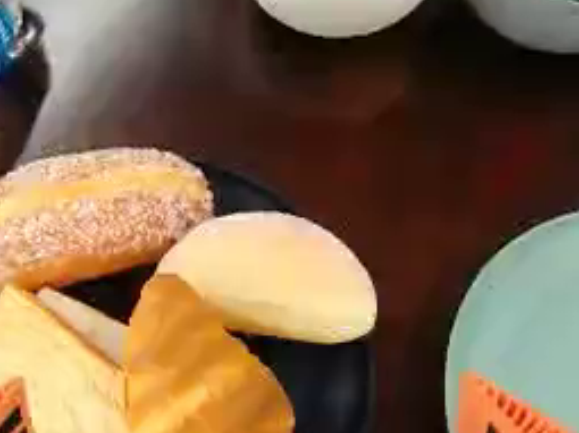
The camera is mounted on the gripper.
Compute the depth of the black plate in camera coordinates. Give it in inches. -> 11.2
For a 5in opening, is the bun narrow enough? (yes/no) -> Yes
how long the bun is in inches? -> 4.2
What's the camera depth reading for the bun in inches? -> 10.4
